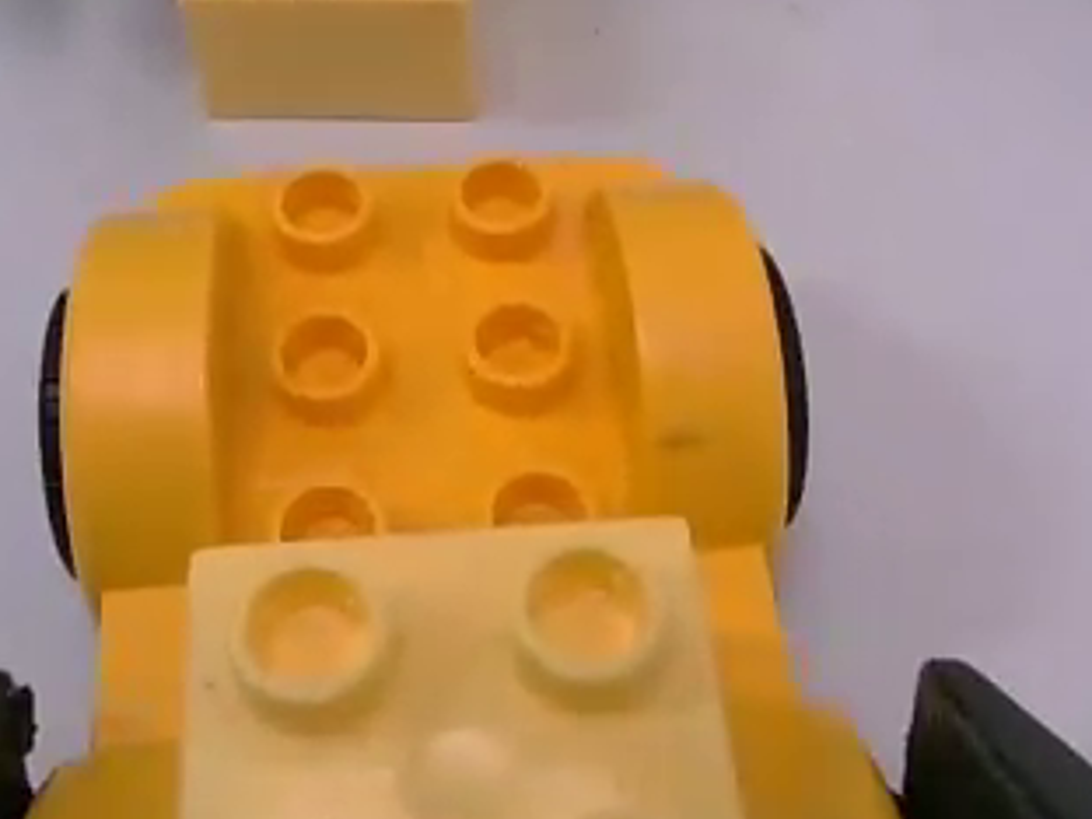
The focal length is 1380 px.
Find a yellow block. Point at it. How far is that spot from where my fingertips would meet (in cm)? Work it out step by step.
Where the fingertips would meet: pixel (479, 753), depth ≈ 9.5 cm
Yellow block: pixel (502, 341), depth ≈ 11.9 cm
Ahead = object depth - fingertip depth = 11.9 - 9.5 = 2.4 cm
Right of the fingertips ≈ 0.2 cm
Down from the fingertips ≈ -2.7 cm
Straight-line distance = sqrt(ahead^2 + right^2 + down^2) = sqrt(2.4^2 + 0.2^2 + (-2.7)^2) = 3.6 cm
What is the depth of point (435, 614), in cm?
8.4
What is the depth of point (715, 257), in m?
0.112
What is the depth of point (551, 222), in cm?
12.7
